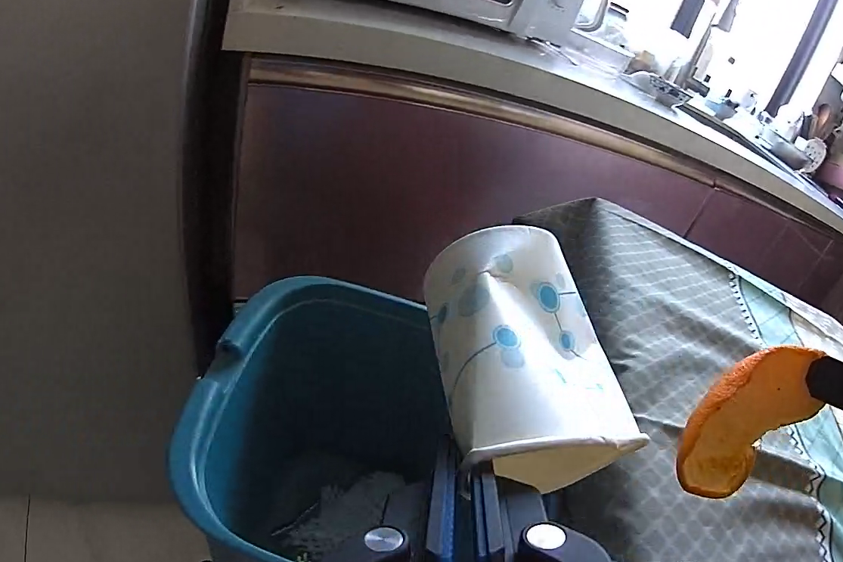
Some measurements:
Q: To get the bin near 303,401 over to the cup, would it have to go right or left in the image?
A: right
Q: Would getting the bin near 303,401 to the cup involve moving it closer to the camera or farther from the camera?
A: closer
